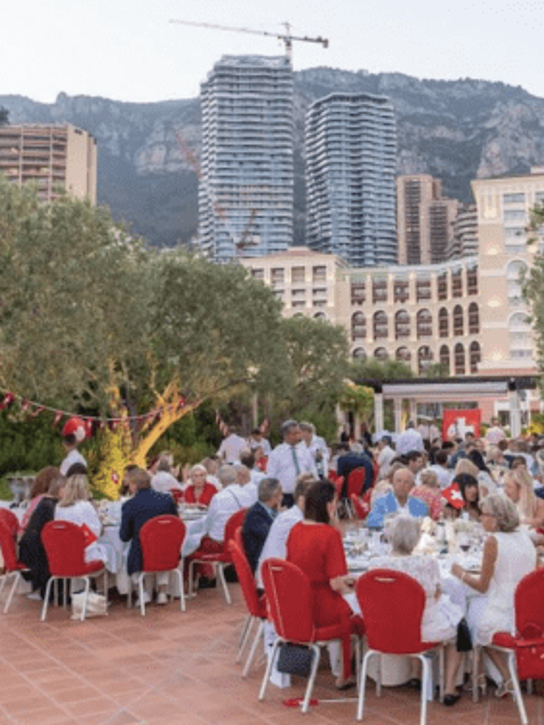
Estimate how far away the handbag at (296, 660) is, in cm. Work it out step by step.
Opposite edges: (277, 657), (311, 663)
Actual span ≈ 20.1 cm
Span in pixels = √((311 − 277)² + (663 − 657)²) = 35 px
Focal length ≈ 800 px
Depth = focal length × actual span ÷ span in pixels = 800 × 20.1 ÷ 35 = 459.4 cm
